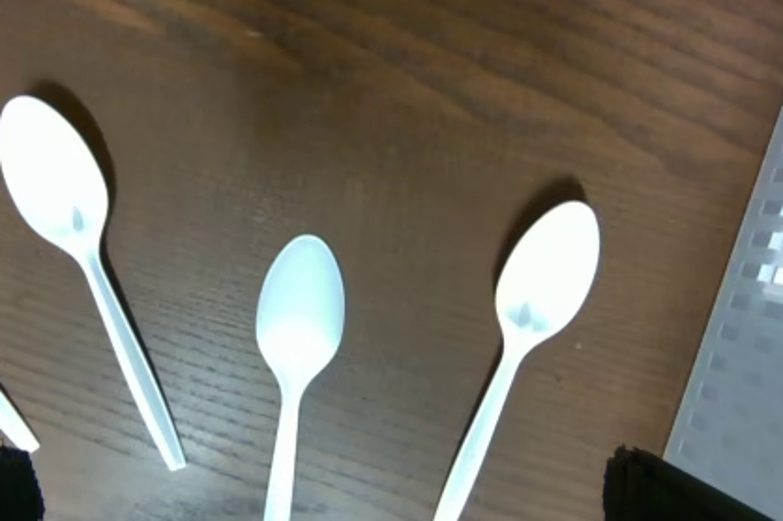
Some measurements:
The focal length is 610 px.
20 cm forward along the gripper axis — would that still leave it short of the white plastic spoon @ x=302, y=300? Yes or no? No
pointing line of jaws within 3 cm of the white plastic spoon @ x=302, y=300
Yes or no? No
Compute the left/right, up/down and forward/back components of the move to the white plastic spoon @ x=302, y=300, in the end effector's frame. 0.4 cm left, then 5.4 cm down, then 15.6 cm forward
